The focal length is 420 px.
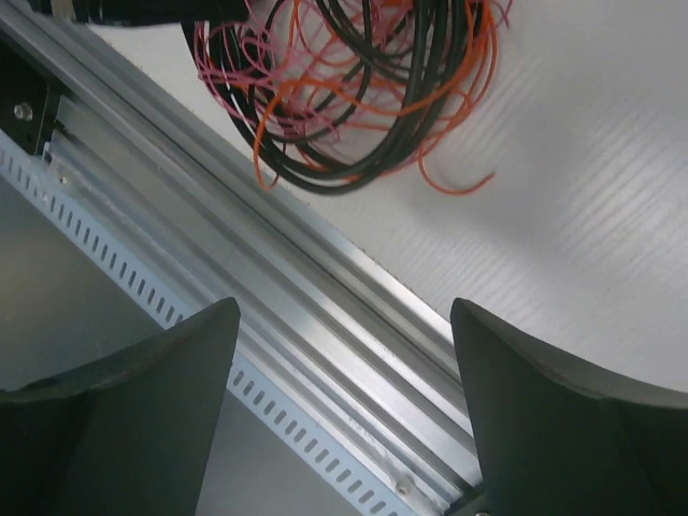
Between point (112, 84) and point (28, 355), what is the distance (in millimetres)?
312

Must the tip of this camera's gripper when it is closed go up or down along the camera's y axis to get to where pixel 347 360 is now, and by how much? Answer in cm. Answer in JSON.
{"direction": "down", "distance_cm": 4.7}

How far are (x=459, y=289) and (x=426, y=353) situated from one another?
47 millimetres

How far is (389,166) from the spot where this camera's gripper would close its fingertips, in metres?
0.091

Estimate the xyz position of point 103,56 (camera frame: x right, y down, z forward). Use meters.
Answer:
(-0.170, -0.146, 0.292)

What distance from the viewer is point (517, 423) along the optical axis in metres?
0.091

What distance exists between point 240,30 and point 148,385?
215mm

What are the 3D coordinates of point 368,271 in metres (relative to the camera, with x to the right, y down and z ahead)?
(0.014, 0.005, 0.256)

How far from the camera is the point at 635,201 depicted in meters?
0.190

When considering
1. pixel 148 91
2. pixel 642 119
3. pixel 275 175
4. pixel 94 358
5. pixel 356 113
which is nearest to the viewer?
pixel 642 119

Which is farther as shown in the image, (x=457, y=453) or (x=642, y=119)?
(x=457, y=453)

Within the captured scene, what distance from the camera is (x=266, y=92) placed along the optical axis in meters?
0.238

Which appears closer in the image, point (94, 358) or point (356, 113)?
point (356, 113)

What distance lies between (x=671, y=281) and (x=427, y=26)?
0.161 meters

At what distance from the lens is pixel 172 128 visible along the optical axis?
0.286m

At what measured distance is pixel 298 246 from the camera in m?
0.272

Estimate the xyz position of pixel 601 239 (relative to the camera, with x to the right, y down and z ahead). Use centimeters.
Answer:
(12.3, -1.2, 20.0)

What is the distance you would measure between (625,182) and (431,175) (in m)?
0.089

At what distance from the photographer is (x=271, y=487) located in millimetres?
350

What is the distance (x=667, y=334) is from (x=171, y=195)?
1.014 feet

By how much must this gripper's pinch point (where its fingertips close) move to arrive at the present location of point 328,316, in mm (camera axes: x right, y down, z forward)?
(-10, 17, 127)

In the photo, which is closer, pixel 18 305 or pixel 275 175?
pixel 275 175

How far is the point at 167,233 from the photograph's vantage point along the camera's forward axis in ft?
1.022

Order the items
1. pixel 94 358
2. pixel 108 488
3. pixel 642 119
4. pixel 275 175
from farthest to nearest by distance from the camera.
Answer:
pixel 94 358 > pixel 275 175 > pixel 642 119 > pixel 108 488

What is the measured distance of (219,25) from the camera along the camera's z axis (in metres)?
0.225

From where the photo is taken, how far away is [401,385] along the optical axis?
0.879ft

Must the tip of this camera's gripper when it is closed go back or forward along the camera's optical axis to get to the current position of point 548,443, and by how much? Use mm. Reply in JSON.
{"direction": "back", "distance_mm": 72}
